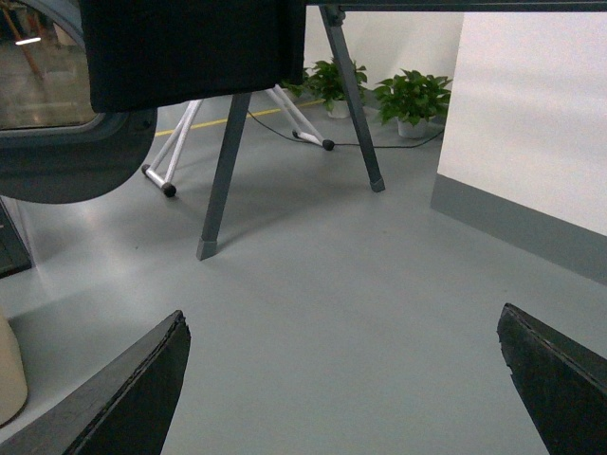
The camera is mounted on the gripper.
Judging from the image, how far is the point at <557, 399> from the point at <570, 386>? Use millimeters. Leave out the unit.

6

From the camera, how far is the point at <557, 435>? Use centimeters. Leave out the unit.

8.0

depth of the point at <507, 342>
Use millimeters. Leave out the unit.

97

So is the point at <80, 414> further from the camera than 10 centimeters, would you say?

no

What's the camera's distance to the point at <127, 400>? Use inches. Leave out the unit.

2.8

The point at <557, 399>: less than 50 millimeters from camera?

no

